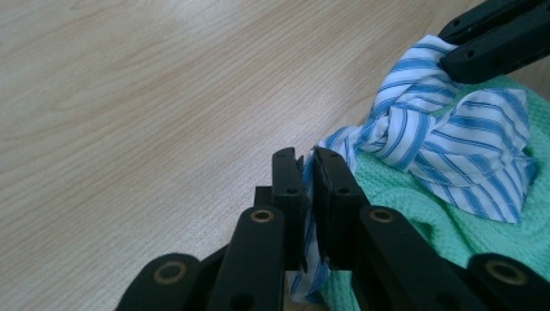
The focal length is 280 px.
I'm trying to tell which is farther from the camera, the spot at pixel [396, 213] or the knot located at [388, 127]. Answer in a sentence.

Between the spot at pixel [396, 213] and the knot located at [388, 127], the object deeper in the scene is the knot located at [388, 127].

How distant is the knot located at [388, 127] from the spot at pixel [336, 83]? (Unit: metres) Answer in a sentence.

The Euclidean distance from the spot at pixel [336, 83] to the knot located at [388, 127] measures 0.060 m.

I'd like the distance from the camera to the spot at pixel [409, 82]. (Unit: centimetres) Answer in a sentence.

Looking through the camera, the spot at pixel [409, 82] is about 11.0 cm away.

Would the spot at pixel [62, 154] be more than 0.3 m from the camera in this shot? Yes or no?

no

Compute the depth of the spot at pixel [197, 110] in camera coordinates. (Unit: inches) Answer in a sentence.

From the viewpoint of this photo, the spot at pixel [197, 110] is 5.4 in away.

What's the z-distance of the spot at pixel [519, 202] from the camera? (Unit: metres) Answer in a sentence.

The range from the camera to the spot at pixel [519, 202] is 0.103 m.

